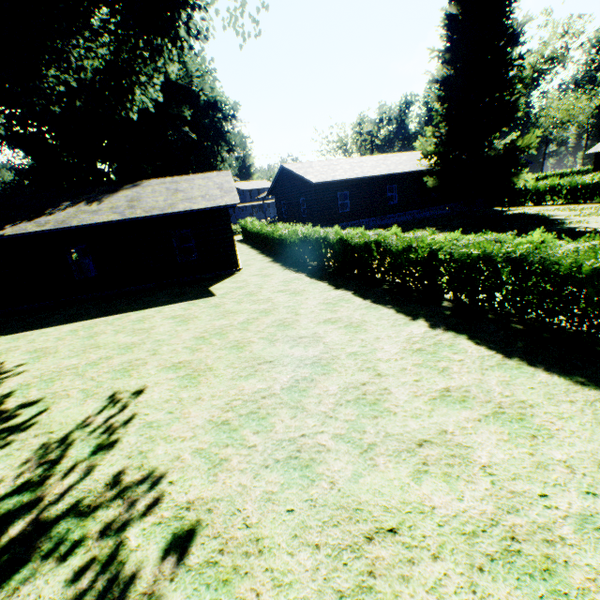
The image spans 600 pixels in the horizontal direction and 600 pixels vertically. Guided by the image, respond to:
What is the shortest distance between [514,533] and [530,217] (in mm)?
25142

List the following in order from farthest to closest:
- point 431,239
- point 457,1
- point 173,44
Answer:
point 457,1, point 173,44, point 431,239

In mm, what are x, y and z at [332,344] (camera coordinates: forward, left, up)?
(6883, -742, -1022)

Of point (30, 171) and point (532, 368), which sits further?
point (30, 171)

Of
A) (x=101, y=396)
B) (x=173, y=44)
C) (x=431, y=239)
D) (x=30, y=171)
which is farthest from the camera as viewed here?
(x=30, y=171)

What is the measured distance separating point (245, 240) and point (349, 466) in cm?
3295

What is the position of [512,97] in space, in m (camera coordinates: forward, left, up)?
(22.28, -15.77, 15.01)

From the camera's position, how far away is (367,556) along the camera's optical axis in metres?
2.76

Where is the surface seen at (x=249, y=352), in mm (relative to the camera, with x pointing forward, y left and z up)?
(7098, 1187, -1231)

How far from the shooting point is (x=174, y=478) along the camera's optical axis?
3898mm

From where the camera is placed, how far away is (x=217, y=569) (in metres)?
2.83

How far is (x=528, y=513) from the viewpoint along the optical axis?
2926 mm

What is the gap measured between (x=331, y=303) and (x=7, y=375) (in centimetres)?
892

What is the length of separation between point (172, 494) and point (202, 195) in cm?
1501

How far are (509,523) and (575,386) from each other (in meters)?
2.81

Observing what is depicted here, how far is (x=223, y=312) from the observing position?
10219 mm

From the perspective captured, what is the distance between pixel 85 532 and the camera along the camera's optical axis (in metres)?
3.37

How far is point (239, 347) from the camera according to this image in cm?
742

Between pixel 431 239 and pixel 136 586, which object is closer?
pixel 136 586

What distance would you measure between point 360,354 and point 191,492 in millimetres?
3861

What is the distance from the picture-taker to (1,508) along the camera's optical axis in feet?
12.5

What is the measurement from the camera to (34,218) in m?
14.4

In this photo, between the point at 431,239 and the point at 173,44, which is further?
the point at 173,44
